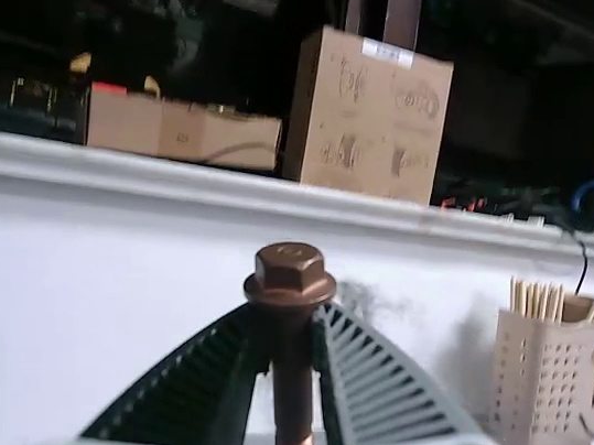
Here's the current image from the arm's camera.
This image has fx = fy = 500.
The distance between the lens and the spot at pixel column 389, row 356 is 9.6 cm.
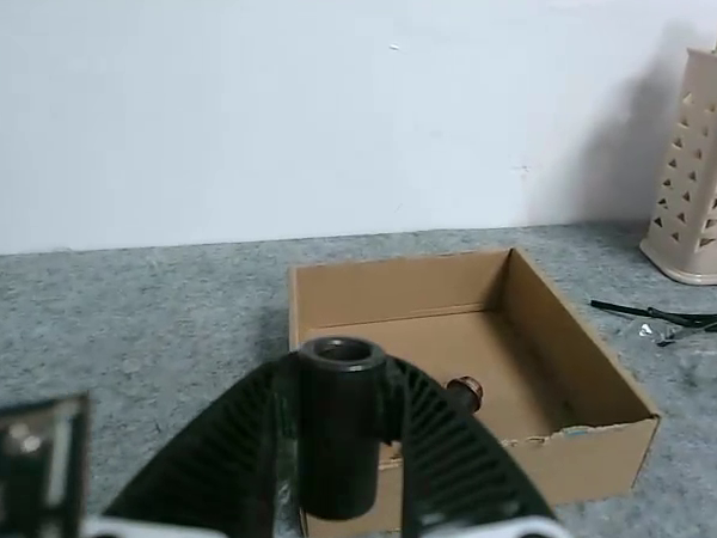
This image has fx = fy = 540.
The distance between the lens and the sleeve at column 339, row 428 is 11.4 cm.
